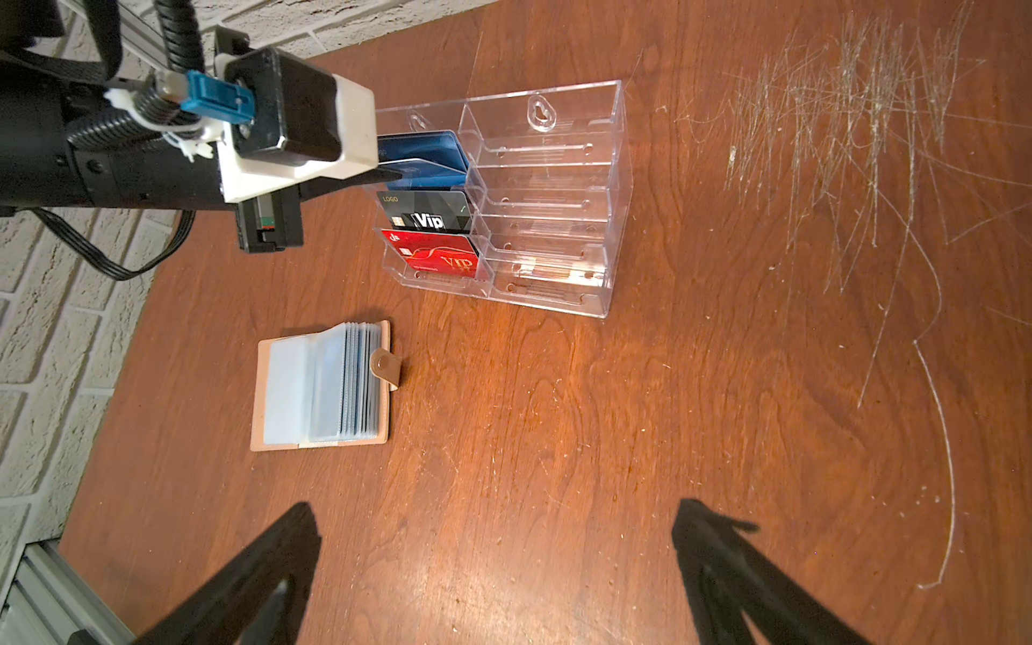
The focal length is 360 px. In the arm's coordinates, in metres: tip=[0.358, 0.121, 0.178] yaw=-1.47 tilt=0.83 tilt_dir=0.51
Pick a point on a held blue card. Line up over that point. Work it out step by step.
Held blue card: at (433, 176)
Going straight down, the gripper lands at: (600, 465)
Gap right in the picture: about -0.089 m
Gap up in the picture: about 0.180 m
Picture right, in the arm's axes = (cos(yaw), sin(yaw)) = (cos(-1.47), sin(-1.47)) = (0.101, -0.995)
Picture up, in the arm's axes = (-sin(yaw), cos(yaw)) = (0.995, 0.101)
Move = gap right * picture right + gap up * picture up = -0.089 * (0.101, -0.995) + 0.180 * (0.995, 0.101) = (0.170, 0.107) m
Goal = tip + move = (0.358, 0.121) + (0.170, 0.107) = (0.528, 0.228) m
Length of the move = sqrt(0.170^2 + 0.107^2) = 0.201 m
Lined up before moving (within 0.02 m)? 0.201 >= 0.02, so no
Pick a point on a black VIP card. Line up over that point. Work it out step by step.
Black VIP card: at (428, 215)
Going straight down, the gripper lands at: (600, 465)
Gap right in the picture: about -0.108 m
Gap up in the picture: about 0.168 m
Picture right, in the arm's axes = (cos(yaw), sin(yaw)) = (cos(-1.47), sin(-1.47)) = (0.101, -0.995)
Picture up, in the arm's axes = (-sin(yaw), cos(yaw)) = (0.995, 0.101)
Move = gap right * picture right + gap up * picture up = -0.108 * (0.101, -0.995) + 0.168 * (0.995, 0.101) = (0.156, 0.124) m
Goal = tip + move = (0.358, 0.121) + (0.156, 0.124) = (0.514, 0.245) m
Length of the move = sqrt(0.156^2 + 0.124^2) = 0.199 m
Lined up before moving (within 0.02 m)? 0.199 >= 0.02, so no
